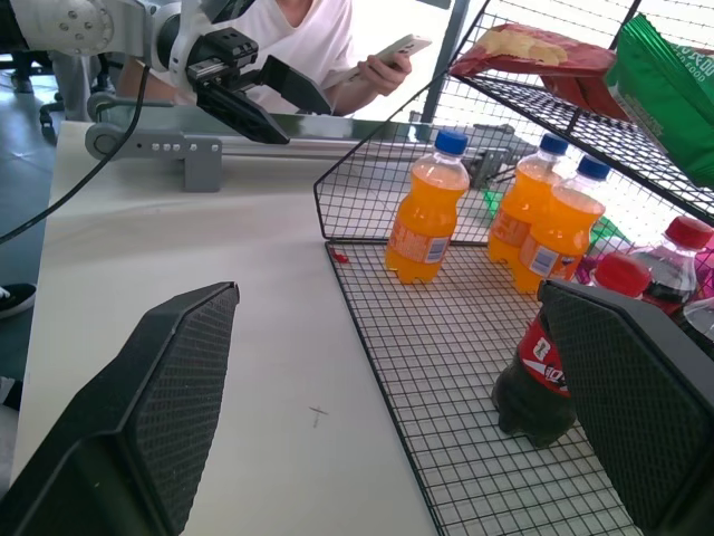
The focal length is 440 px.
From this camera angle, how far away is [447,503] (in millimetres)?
284

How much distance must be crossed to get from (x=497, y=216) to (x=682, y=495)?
49.9 centimetres

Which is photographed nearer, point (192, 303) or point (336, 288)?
point (192, 303)

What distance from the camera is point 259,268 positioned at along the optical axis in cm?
44.2

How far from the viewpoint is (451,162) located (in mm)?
413

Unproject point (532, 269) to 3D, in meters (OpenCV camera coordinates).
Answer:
(0.201, 0.002, 0.481)

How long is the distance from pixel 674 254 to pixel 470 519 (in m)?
0.266

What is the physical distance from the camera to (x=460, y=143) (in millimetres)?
404

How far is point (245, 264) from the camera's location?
0.443 metres

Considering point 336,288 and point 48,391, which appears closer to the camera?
point 48,391

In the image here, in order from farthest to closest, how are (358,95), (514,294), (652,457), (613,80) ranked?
(358,95), (514,294), (613,80), (652,457)

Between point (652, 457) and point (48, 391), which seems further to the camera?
point (48, 391)

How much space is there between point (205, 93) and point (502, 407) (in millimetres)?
340

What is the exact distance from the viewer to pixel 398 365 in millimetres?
376

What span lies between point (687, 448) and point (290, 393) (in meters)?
0.292

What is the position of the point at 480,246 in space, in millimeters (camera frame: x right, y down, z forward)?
(173, -28, 580)

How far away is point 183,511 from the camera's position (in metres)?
0.069

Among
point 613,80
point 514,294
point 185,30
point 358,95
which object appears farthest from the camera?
point 358,95

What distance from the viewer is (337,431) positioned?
31.0cm

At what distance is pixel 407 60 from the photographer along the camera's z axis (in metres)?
0.831

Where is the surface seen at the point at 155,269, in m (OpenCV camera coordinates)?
(-0.181, 0.002, 0.408)

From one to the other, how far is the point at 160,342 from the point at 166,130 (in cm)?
47.9

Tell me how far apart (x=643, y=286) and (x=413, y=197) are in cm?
22.1
